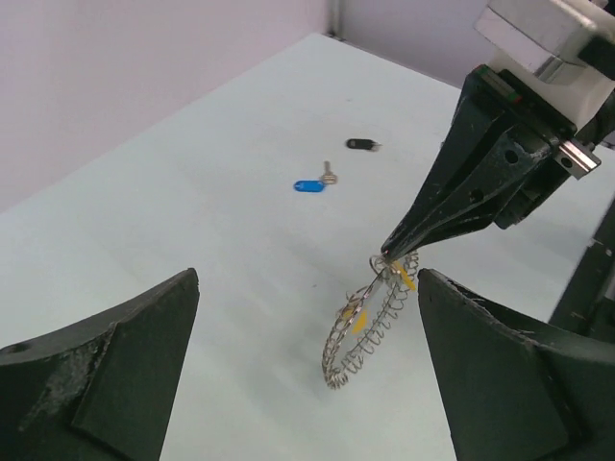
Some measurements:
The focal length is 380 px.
**Is the claim 'the blue key at (x=302, y=186) is nearer the camera than the coil at (x=398, y=276)' false? Format: JSON**
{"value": "yes"}

**From the wrist camera's view, if the gripper slides right, is it moving away from or toward the coil at (x=398, y=276)? Format: JSON**
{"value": "toward"}

**With respect to the coil at (x=398, y=276), does a rightward slide of the gripper in the camera image move it toward it or away from it? Format: JSON**
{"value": "toward it"}

**If y coordinates were measured upward from the bottom edge of the photo, which of the coil at (x=398, y=276) or the blue key at (x=302, y=186) would have the smaller y? Format: JSON**
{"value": "the coil"}

**If this image were a map with north pointing down, which of the coil at (x=398, y=276) or the blue key at (x=302, y=186) would lie further north? Format: JSON**
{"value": "the coil"}

